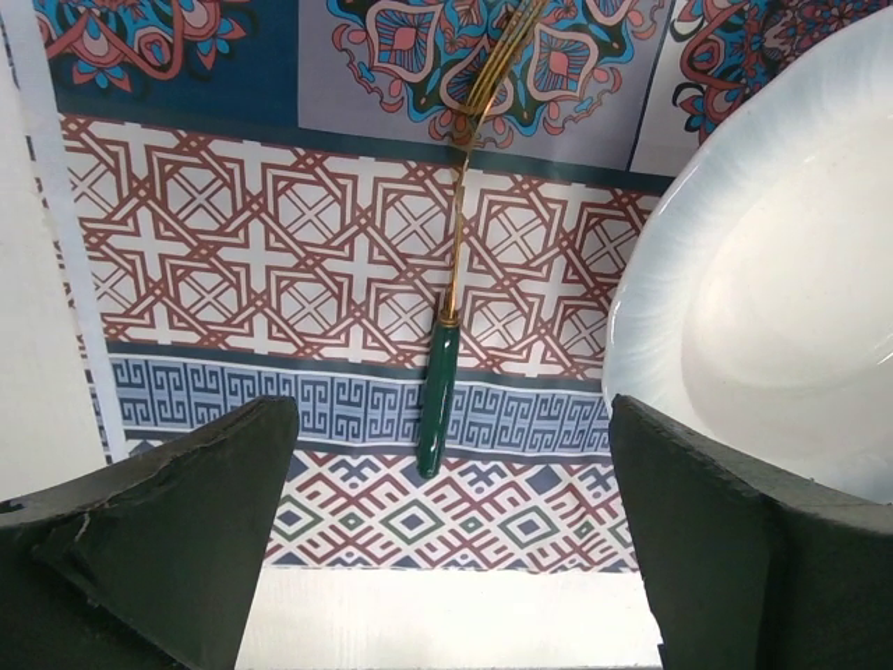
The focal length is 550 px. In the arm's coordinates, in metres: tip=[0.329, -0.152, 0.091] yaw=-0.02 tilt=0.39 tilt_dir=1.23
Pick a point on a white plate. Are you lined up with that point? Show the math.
White plate: at (751, 327)
Where the gripper would land: (425, 295)
Error right in the picture: about 0.135 m
Error up in the picture: about -0.017 m
Picture right, in the arm's axes = (cos(yaw), sin(yaw)) = (cos(-0.02), sin(-0.02)) = (1.000, -0.020)
Picture up, in the arm's axes = (-sin(yaw), cos(yaw)) = (0.020, 1.000)
Move = error right * picture right + error up * picture up = 0.135 * (1.000, -0.020) + (-0.017) * (0.020, 1.000) = (0.135, -0.020) m
Goal = tip + move = (0.329, -0.152) + (0.135, -0.020) = (0.464, -0.172) m
Length of the move = sqrt(0.135^2 + (-0.020)^2) = 0.136 m
Lined up (within 0.02 m)? 0.136 >= 0.02, so no
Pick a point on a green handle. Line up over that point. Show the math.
Green handle: at (444, 341)
Where the gripper would land: (425, 295)
Error right in the picture: about 0.007 m
Error up in the picture: about -0.018 m
Picture right, in the arm's axes = (cos(yaw), sin(yaw)) = (cos(-0.02), sin(-0.02)) = (1.000, -0.020)
Picture up, in the arm's axes = (-sin(yaw), cos(yaw)) = (0.020, 1.000)
Move = error right * picture right + error up * picture up = 0.007 * (1.000, -0.020) + (-0.018) * (0.020, 1.000) = (0.007, -0.018) m
Goal = tip + move = (0.329, -0.152) + (0.007, -0.018) = (0.336, -0.170) m
Length of the move = sqrt(0.007^2 + (-0.018)^2) = 0.019 m
Already lined up (within 0.02 m)? 0.019 < 0.02, so yes
